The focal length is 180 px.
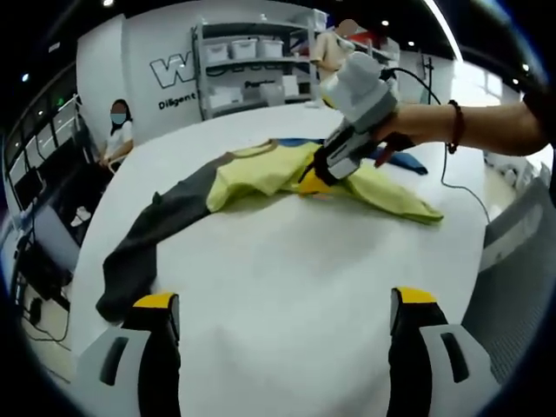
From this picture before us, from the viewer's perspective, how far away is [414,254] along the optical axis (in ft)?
0.584

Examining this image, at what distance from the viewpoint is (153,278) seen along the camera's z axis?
0.170 meters

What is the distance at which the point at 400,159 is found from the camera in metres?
0.359

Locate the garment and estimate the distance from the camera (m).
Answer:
(261, 178), 0.264 m

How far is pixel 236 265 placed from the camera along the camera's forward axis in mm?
189

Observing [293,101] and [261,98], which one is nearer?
[261,98]

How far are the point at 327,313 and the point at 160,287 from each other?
180mm

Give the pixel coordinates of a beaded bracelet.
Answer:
(458,125)

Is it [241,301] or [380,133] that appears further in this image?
[380,133]

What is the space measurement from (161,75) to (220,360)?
2.801m

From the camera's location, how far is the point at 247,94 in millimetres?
2382

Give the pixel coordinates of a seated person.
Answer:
[117,130]

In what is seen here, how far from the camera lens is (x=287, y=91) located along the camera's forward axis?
2161mm

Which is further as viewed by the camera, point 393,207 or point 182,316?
point 393,207

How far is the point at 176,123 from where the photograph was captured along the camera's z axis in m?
2.044

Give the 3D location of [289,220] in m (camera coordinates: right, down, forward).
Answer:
(0.010, 0.015, 0.240)

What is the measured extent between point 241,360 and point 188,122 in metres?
2.725

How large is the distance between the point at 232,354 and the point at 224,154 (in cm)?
40.8

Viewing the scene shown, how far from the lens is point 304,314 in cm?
14.3

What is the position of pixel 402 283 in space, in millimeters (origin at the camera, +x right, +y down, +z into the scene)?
(127, 79, 152)
